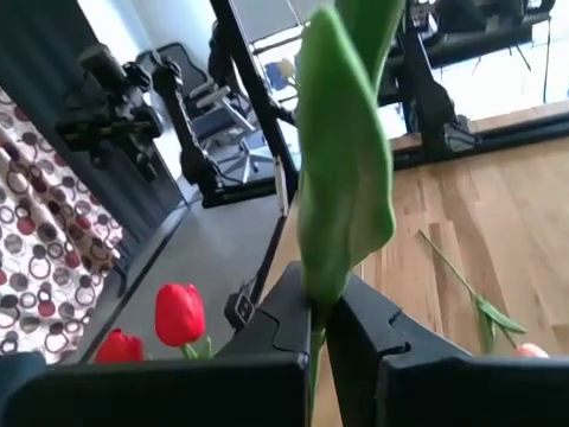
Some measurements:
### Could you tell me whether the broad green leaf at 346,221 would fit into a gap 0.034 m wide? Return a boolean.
True

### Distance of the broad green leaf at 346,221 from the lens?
0.079 m

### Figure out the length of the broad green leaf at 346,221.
0.049 m

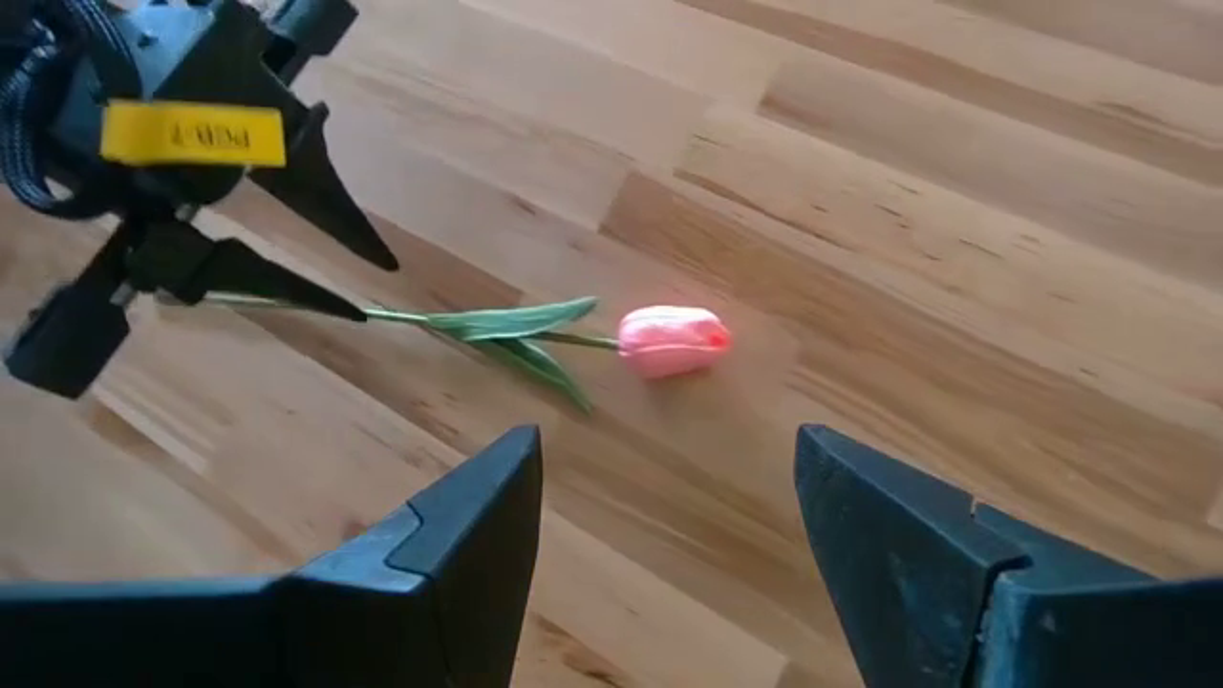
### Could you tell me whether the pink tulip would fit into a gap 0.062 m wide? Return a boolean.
True

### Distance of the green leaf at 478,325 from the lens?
0.317 m

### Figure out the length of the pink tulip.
0.050 m

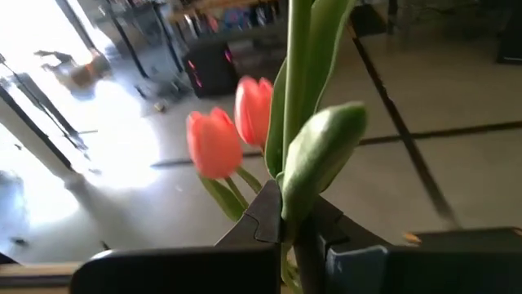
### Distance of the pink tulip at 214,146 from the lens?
0.161 m

